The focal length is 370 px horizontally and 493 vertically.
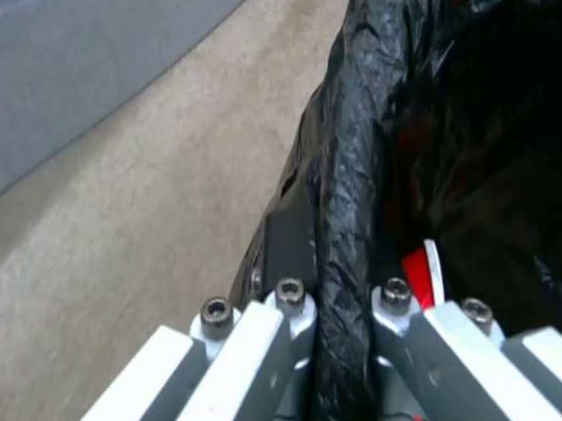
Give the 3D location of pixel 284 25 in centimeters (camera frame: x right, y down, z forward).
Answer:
(0.7, -26.3, 69.2)

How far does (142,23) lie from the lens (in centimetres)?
51.4

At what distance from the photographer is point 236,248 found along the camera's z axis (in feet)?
1.614

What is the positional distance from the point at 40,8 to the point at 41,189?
0.589 feet

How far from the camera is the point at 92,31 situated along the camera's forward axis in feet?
1.505

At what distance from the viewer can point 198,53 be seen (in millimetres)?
628

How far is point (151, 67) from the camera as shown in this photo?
0.570 meters

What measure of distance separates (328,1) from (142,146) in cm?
44.4

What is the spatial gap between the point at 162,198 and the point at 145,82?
0.162 meters

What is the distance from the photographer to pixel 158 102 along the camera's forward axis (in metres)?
0.574

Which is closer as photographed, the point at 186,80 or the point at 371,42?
the point at 371,42

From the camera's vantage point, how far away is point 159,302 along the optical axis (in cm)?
45.0

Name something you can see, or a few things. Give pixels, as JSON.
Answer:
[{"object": "red-white wrapper", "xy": [421, 274]}]

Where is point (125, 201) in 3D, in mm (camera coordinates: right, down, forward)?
(-210, -10, 499)

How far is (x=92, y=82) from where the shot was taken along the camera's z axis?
494mm

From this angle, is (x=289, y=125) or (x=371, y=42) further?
(x=289, y=125)

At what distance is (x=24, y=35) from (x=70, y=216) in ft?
0.556

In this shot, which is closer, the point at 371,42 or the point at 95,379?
the point at 371,42
